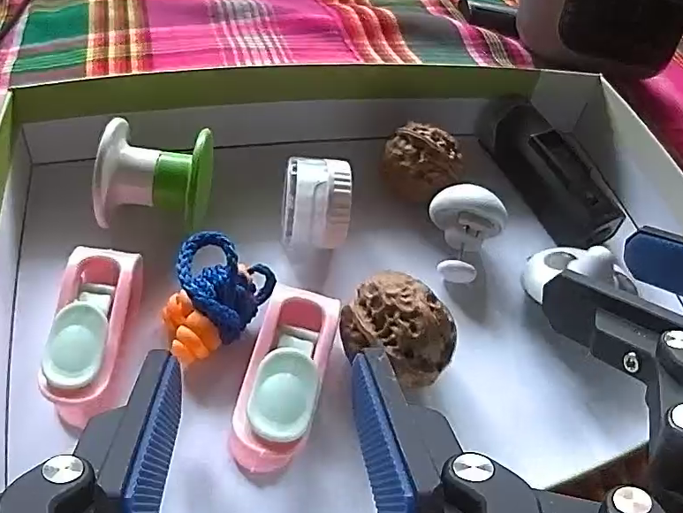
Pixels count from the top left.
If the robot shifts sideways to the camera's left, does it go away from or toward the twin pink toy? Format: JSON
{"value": "toward"}

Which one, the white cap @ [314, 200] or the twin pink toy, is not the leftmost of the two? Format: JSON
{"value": "the white cap"}

